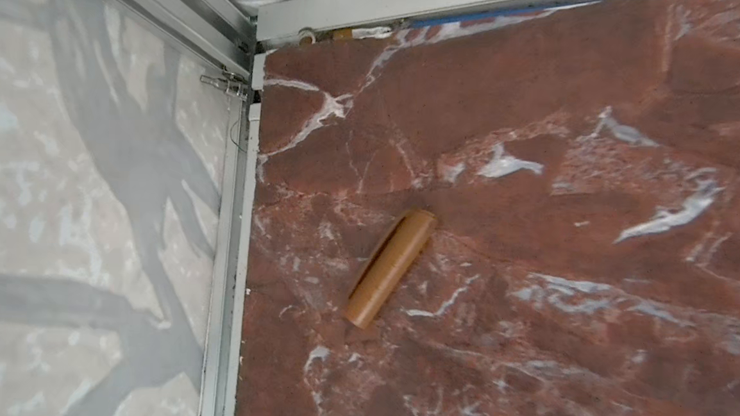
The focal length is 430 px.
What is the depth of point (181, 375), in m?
0.287
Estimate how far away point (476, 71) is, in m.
0.197
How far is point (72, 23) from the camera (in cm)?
21.0
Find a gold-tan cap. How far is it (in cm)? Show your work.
Pixel: (392, 269)
Endpoints: (349, 321), (426, 211)
Size in the image = √((426 − 349)² + (321 − 211)²) = 134 px
Physical size ≈ 5.9 cm
Depth = focal length × physical size ÷ size in the image = 430 × 5.9 ÷ 134 = 18.9 cm
